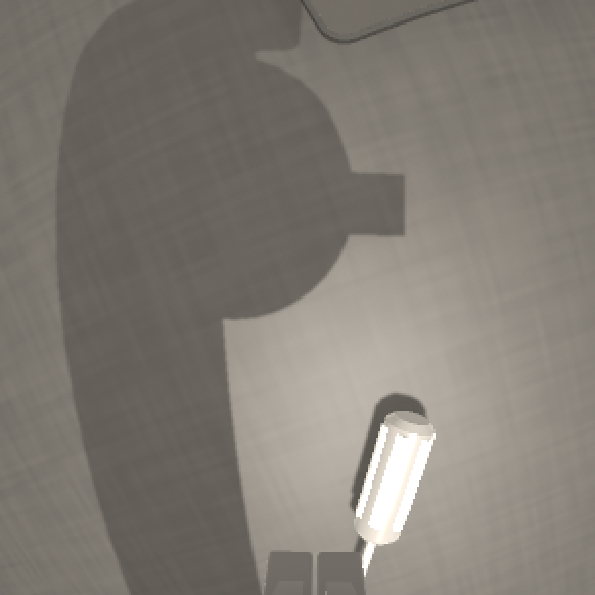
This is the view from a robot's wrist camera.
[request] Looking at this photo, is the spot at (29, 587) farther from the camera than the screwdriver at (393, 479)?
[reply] yes
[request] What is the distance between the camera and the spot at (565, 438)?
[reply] ~0.202m
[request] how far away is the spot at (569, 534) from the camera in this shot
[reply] ~0.209m
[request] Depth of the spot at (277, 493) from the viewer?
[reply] ~0.208m
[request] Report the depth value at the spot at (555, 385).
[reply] ~0.199m
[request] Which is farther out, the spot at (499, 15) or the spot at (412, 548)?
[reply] the spot at (412, 548)
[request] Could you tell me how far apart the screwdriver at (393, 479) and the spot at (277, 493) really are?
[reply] ~0.056m
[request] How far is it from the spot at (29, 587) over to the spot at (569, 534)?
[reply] ~0.302m
